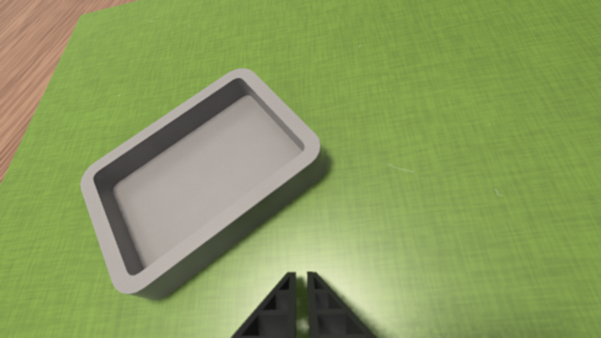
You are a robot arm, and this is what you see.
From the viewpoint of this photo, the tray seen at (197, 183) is 15.7 centimeters away.
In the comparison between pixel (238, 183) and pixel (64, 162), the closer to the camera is pixel (238, 183).
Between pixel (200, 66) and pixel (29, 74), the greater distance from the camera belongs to pixel (29, 74).
